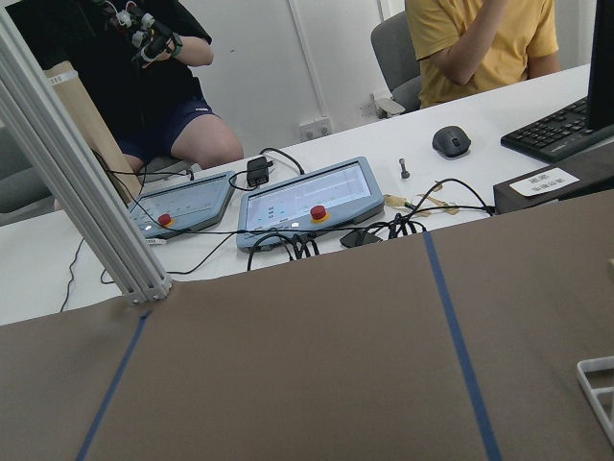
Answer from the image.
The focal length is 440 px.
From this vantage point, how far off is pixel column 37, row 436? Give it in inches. 19.7
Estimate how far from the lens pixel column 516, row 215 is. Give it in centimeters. 55.9
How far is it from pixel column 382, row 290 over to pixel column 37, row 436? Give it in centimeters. 42.6
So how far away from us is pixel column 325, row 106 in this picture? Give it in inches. 97.7
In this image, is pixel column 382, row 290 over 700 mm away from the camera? No
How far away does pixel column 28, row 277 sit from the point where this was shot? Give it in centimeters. 110.4
